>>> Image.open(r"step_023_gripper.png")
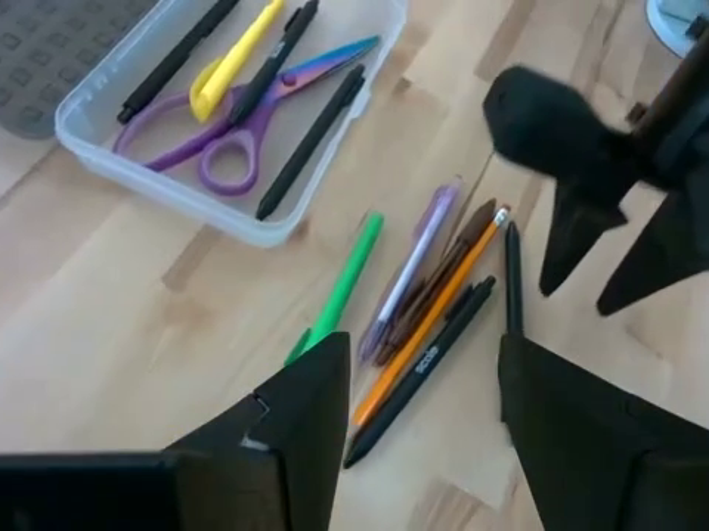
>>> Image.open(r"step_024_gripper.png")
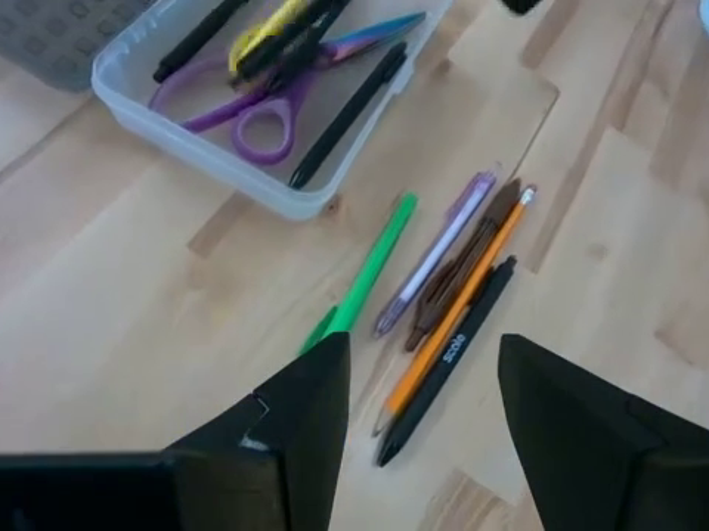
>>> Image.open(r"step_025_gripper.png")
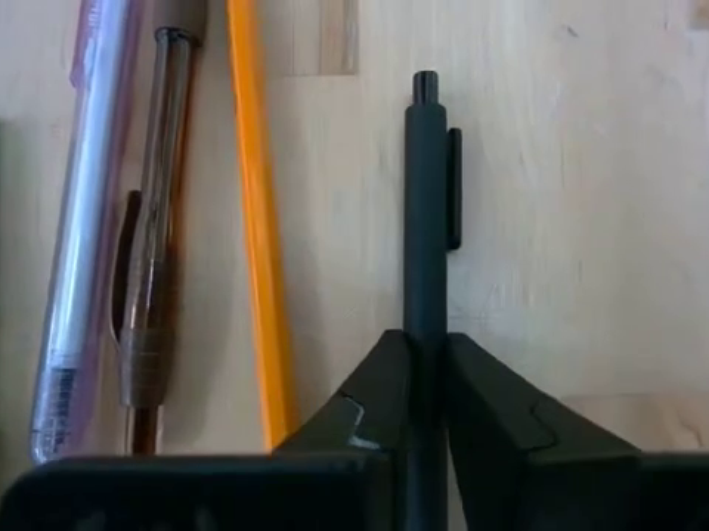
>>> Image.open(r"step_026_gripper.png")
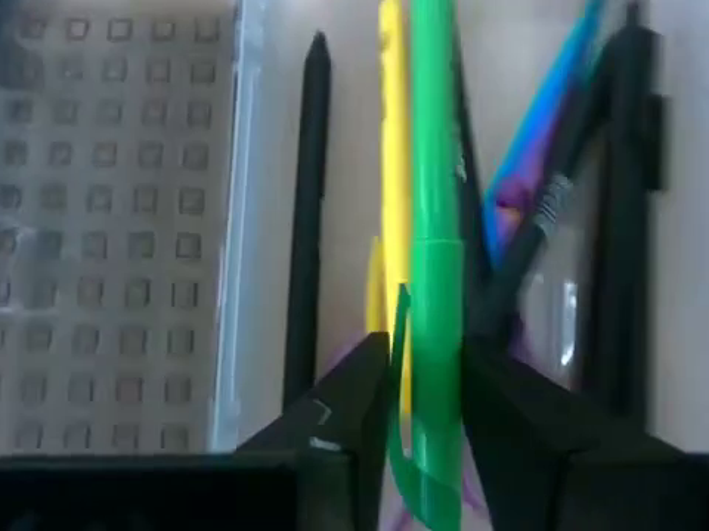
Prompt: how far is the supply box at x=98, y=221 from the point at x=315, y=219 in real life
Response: 9.4 cm.

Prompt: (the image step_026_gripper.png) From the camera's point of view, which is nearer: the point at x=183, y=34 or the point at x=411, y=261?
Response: The point at x=411, y=261.

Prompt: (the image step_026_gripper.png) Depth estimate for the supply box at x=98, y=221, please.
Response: 19.9 cm.

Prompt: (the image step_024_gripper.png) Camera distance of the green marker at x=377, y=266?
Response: 28.8 cm.

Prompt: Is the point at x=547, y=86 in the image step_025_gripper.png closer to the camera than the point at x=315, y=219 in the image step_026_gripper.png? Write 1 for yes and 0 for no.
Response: 1

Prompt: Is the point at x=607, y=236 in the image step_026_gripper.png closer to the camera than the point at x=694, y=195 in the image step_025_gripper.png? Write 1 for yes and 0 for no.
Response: 0

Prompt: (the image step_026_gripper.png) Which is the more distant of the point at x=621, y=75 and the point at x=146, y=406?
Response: The point at x=146, y=406.

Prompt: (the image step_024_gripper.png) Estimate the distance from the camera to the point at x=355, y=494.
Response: 25.1 cm.

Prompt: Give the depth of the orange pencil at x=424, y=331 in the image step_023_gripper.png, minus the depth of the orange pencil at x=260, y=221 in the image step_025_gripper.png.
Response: 18.6 cm.

